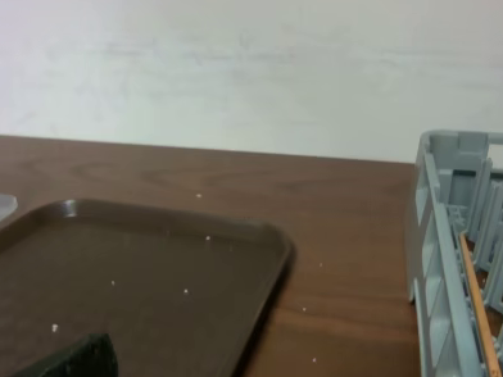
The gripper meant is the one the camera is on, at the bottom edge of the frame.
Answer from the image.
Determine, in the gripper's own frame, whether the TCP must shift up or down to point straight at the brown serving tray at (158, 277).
down
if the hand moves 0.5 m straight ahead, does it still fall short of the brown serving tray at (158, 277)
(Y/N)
N
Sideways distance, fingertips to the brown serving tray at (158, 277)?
left 5.6 in
